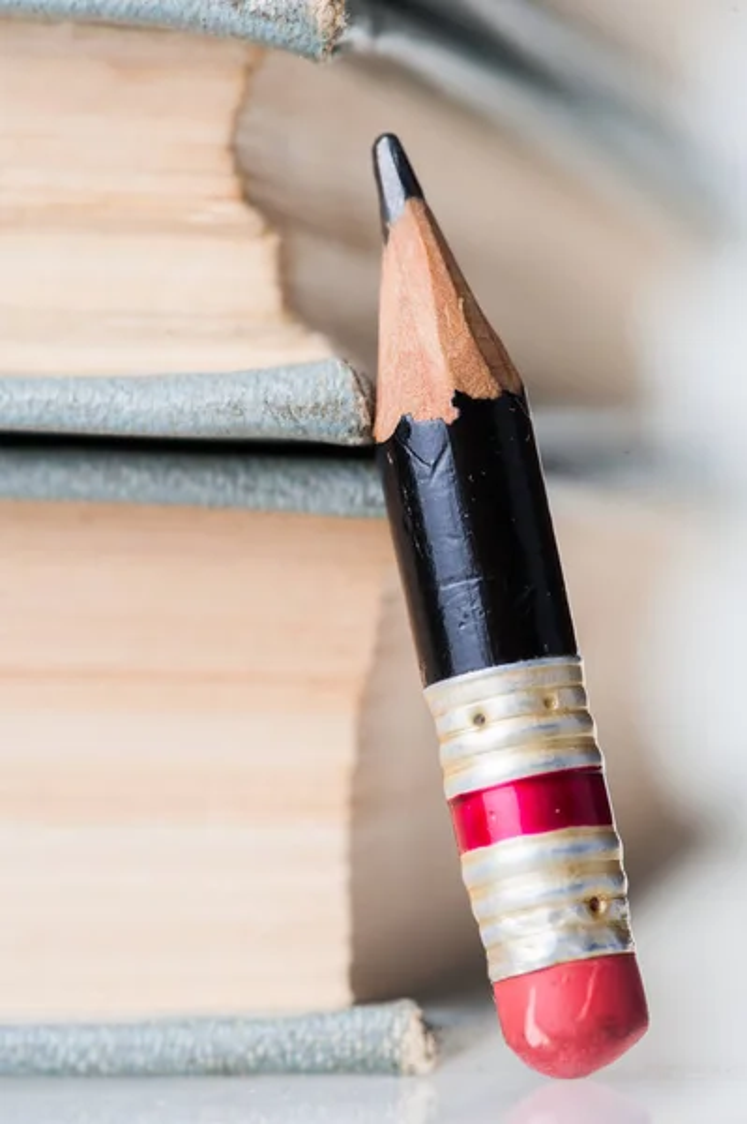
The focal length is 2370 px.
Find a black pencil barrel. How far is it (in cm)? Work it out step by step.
Location: (474, 538)
Endpoints: (455, 399), (493, 665)
Span in pixels = sqrt((493 - 455)^2 + (665 - 399)^2) = 269 px
Real span ≈ 1.3 cm
Distance from the camera = focal length * real span / span in pixels = 2370 * 1.3 / 269 = 11.5 cm
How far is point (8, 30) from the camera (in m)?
0.12
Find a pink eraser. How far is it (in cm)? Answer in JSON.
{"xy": [573, 1014], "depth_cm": 11.3}
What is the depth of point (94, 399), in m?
0.12
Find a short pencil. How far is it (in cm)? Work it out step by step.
Location: (502, 654)
Endpoints: (390, 137), (585, 1074)
Span in pixels = sqrt((585 - 390)^2 + (1074 - 137)^2) = 957 px
Real span ≈ 4.7 cm
Distance from the camera = focal length * real span / span in pixels = 2370 * 4.7 / 957 = 11.6 cm
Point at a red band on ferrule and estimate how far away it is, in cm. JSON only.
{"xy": [532, 808], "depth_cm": 11.5}
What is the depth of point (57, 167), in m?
0.12
